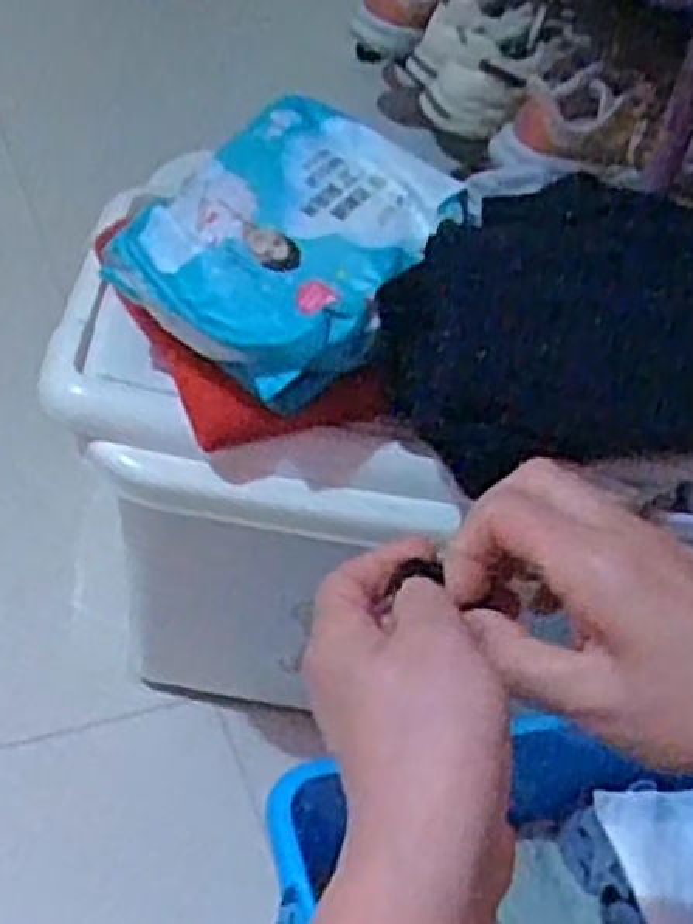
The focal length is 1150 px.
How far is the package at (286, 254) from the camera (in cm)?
63.6
